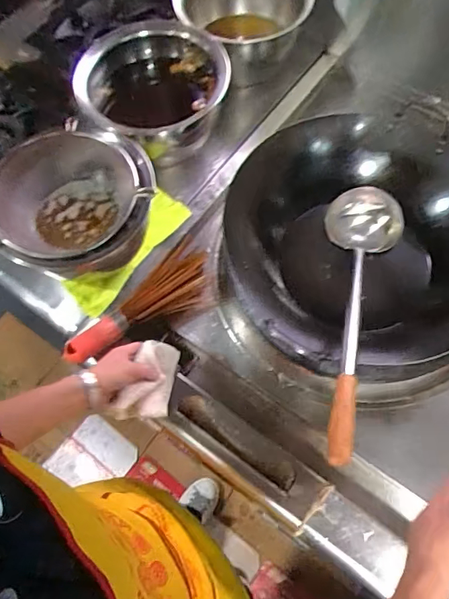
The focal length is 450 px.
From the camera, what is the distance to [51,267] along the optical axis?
0.733 metres

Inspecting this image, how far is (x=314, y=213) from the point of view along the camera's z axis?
2.803ft

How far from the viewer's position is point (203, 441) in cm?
71.9

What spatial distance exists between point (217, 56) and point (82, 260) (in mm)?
507

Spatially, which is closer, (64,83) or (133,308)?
(133,308)

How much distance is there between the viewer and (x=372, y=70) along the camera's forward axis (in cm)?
108.7

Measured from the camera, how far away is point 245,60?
0.965m

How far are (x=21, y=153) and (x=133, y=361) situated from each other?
1.408 feet

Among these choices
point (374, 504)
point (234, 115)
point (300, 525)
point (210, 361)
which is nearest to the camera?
point (300, 525)

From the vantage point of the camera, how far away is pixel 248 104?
102.5cm

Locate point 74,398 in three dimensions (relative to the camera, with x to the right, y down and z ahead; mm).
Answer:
(-216, 143, 636)

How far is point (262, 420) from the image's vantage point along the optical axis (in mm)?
807

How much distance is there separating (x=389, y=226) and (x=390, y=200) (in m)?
0.046

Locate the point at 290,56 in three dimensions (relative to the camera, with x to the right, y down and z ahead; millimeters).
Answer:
(143, -524, 988)

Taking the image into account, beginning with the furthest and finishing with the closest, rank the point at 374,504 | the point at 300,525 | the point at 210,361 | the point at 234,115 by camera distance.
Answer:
1. the point at 234,115
2. the point at 210,361
3. the point at 374,504
4. the point at 300,525

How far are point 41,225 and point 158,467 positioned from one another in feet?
3.016

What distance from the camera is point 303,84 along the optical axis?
3.442 ft

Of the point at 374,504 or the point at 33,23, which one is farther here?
the point at 33,23

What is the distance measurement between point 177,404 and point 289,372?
8.32 inches

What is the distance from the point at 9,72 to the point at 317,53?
0.717m

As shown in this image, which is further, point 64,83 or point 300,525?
point 64,83

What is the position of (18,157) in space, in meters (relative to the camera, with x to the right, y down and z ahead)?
(-0.365, -0.250, 0.798)

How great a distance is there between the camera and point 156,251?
2.961 feet
